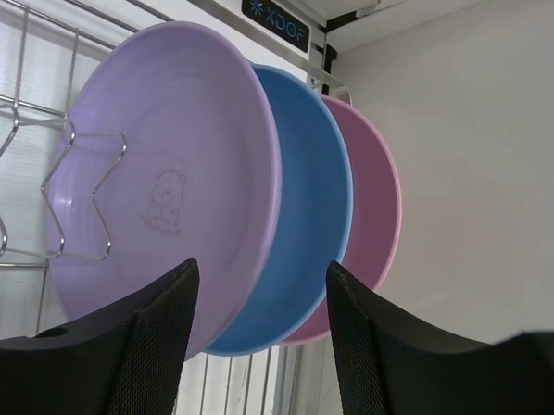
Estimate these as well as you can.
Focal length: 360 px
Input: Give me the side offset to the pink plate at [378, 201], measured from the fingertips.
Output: right by 7.6 cm
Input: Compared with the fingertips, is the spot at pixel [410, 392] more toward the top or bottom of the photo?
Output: bottom
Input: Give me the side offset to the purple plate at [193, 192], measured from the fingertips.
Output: left by 4.3 cm
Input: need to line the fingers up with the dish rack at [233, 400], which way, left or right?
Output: left
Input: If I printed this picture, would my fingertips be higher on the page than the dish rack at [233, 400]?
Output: yes
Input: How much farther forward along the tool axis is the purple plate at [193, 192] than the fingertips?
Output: 6.8 cm
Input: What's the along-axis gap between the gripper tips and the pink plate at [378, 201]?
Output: 9.1 cm
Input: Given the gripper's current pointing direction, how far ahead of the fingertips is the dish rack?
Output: 2.6 cm
